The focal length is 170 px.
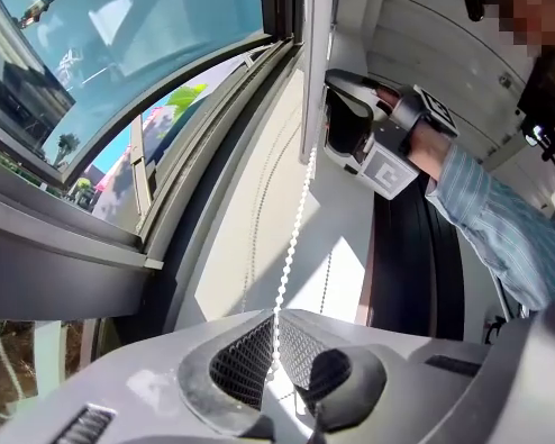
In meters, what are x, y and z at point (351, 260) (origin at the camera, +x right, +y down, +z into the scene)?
(0.112, 0.058, 0.244)

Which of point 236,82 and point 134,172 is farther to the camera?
point 236,82

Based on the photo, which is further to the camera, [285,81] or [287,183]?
[285,81]

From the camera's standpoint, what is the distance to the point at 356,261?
0.799 ft

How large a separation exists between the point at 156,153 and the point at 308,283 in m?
0.468

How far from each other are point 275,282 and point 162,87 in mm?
522

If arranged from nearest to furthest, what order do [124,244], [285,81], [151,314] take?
[124,244], [151,314], [285,81]

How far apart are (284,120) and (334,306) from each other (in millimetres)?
370

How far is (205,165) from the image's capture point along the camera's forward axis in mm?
242

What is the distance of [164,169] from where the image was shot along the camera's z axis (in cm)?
26.7

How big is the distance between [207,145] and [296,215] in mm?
173

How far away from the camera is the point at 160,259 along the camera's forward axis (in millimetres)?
191

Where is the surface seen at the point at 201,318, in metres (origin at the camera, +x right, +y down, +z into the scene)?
(-0.108, 0.139, 0.210)

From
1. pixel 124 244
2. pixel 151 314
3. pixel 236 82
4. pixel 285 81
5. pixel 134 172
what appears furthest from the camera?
pixel 285 81

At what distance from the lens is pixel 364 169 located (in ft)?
0.584

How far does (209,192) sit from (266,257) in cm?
13.0

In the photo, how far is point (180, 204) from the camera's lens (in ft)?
0.694

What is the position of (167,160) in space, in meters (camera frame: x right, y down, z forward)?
(-0.205, -0.118, 0.277)

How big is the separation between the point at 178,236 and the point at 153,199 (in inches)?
2.84

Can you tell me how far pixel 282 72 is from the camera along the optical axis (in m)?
0.381

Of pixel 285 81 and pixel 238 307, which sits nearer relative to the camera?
pixel 238 307

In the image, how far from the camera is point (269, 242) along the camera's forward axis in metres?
0.252

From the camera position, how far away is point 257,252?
0.807 ft
